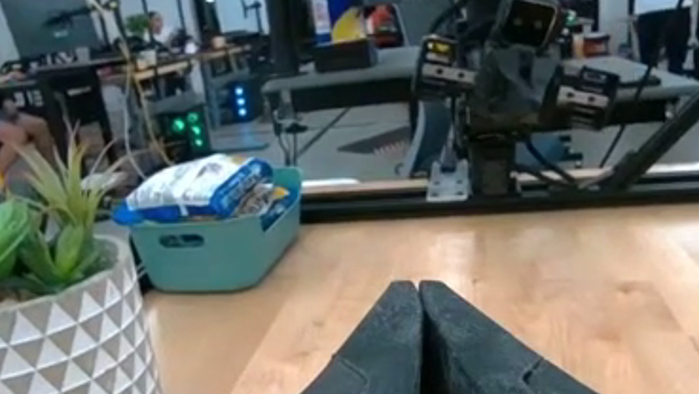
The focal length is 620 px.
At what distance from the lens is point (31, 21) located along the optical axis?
13.211 ft

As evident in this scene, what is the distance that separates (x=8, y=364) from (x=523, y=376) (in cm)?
32.4

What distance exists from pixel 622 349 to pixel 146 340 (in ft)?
1.072

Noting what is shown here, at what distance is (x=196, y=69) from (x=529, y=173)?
4.664 metres

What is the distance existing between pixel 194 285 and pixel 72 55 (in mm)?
4154

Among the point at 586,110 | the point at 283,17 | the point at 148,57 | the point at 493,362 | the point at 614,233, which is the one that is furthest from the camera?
the point at 148,57

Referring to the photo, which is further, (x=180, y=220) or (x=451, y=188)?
(x=451, y=188)

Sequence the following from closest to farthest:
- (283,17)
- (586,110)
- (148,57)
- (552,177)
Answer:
1. (586,110)
2. (552,177)
3. (283,17)
4. (148,57)

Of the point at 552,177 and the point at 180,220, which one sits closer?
the point at 180,220

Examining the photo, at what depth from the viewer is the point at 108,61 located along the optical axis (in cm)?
434.1

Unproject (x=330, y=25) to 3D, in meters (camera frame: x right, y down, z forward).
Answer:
(-0.040, -0.367, 1.329)

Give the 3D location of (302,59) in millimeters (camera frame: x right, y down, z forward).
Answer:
(-93, -272, 1231)

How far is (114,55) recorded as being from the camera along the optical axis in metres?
4.497

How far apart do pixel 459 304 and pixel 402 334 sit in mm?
16

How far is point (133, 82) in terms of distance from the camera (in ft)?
14.432

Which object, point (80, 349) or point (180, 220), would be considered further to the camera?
point (180, 220)

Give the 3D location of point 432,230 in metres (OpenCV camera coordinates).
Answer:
(0.098, 0.039, 0.717)

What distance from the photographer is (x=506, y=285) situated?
0.555 meters

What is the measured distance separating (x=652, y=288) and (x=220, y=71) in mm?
4936

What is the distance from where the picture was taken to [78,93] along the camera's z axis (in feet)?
14.014

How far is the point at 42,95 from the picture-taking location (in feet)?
13.392

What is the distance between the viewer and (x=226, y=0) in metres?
5.040

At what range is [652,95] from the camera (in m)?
1.048
